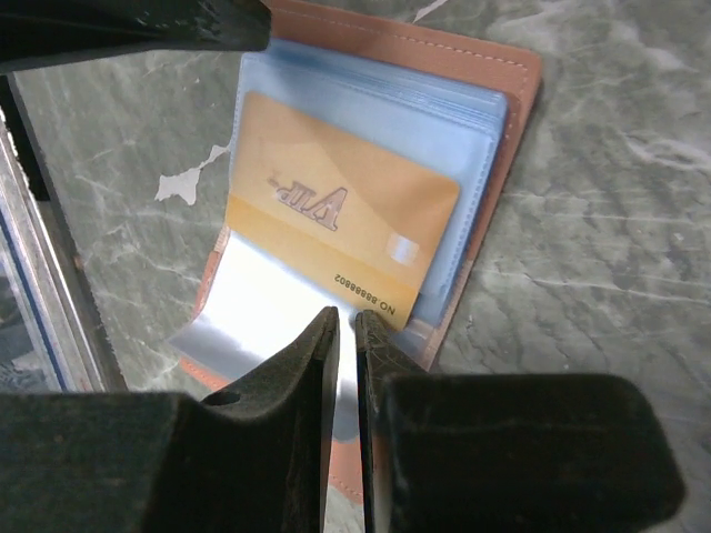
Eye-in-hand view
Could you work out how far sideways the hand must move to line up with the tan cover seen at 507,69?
Right by 4.2 centimeters.

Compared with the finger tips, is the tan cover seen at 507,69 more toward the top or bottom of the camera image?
Top.

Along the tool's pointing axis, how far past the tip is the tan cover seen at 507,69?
3.3 centimeters.

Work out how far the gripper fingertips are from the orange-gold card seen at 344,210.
3.5 centimeters.

